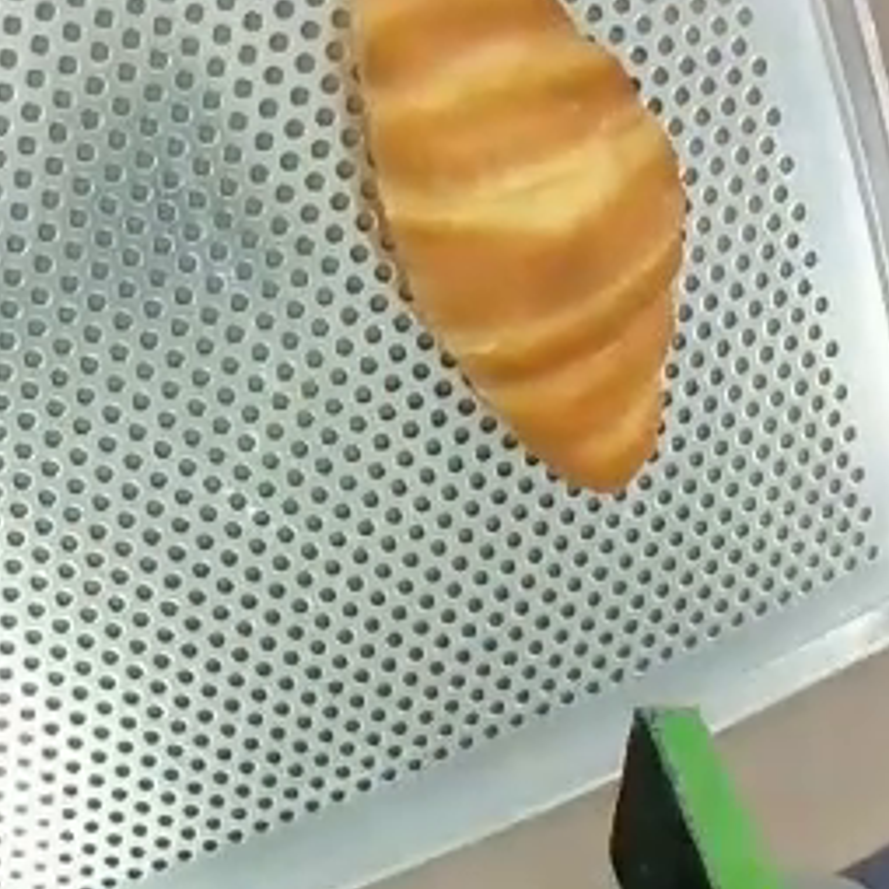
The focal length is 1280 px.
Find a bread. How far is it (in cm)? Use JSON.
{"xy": [519, 197], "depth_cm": 26.7}
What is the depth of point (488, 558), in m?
0.34
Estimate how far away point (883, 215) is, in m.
0.33
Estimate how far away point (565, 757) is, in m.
0.36
